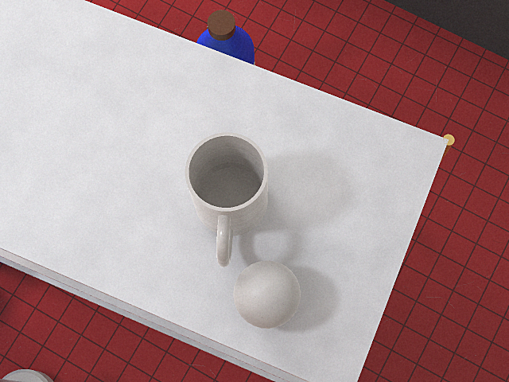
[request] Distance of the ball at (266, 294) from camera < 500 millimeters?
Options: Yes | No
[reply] No
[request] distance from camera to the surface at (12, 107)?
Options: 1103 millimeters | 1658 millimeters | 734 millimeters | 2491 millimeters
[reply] 734 millimeters
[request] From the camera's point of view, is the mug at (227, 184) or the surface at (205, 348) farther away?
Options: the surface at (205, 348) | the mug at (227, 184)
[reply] the surface at (205, 348)
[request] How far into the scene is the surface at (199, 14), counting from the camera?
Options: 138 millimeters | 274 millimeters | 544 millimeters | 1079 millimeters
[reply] 1079 millimeters
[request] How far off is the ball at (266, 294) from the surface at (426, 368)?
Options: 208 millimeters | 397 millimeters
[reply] 397 millimeters
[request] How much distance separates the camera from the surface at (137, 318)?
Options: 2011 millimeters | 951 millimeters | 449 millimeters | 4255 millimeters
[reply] 951 millimeters
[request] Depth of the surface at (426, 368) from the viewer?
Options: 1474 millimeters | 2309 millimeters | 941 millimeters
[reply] 941 millimeters
